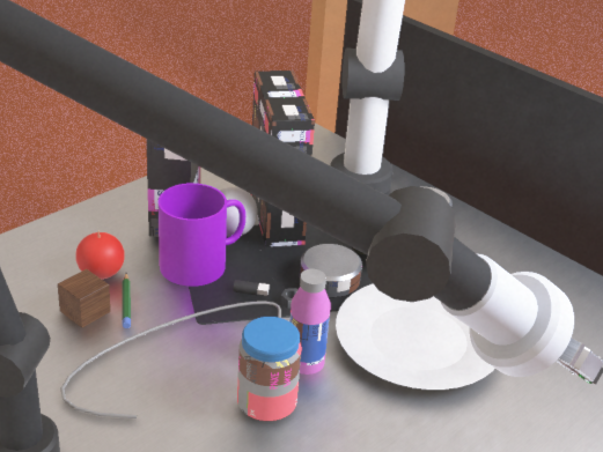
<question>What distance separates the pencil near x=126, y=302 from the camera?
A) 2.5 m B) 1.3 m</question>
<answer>B) 1.3 m</answer>
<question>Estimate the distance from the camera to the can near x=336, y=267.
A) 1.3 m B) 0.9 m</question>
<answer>A) 1.3 m</answer>
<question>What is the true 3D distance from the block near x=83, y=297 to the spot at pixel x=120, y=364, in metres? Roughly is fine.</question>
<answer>0.1 m</answer>
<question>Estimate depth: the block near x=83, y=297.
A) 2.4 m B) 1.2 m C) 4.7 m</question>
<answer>B) 1.2 m</answer>
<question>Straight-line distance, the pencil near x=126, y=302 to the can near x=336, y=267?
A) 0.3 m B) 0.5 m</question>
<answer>A) 0.3 m</answer>
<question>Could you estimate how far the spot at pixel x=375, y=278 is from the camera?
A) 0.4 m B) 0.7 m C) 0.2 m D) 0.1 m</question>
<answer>B) 0.7 m</answer>
